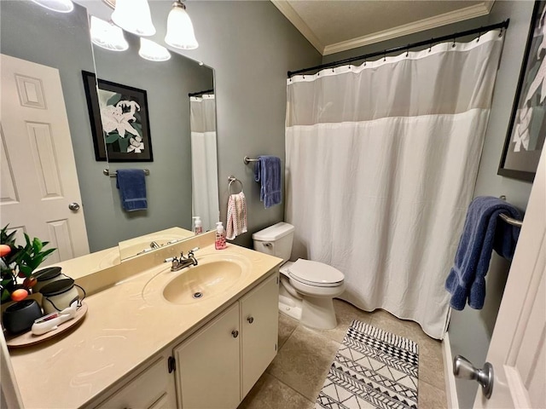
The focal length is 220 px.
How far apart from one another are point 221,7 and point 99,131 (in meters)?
1.06

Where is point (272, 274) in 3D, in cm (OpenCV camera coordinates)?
(0, 39, 123)

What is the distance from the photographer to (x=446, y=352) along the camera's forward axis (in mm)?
1535

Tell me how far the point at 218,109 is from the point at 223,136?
0.55 feet

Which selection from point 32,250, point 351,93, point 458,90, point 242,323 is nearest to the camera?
point 32,250

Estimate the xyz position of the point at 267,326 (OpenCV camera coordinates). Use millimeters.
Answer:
(-31, 689, 1253)

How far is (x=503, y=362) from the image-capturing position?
1.51ft

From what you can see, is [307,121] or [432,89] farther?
[307,121]

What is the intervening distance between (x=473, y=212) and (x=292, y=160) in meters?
1.46

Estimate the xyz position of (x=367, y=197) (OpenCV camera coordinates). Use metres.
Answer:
(0.78, -0.06, 1.84)

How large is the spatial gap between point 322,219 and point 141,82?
1.67 m

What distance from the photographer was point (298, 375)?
143 centimetres

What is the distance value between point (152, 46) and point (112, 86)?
297 millimetres

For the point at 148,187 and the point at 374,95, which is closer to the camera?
the point at 148,187

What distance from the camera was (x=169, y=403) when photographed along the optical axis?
76 cm

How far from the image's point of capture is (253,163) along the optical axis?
5.74ft

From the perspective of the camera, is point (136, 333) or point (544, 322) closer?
point (544, 322)

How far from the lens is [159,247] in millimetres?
1188

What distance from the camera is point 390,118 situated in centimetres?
167

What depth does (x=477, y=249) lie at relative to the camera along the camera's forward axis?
0.77 m

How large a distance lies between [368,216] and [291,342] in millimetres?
1170

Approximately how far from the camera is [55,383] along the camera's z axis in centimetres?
56

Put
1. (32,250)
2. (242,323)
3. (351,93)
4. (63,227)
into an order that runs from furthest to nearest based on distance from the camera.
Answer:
(351,93)
(242,323)
(63,227)
(32,250)
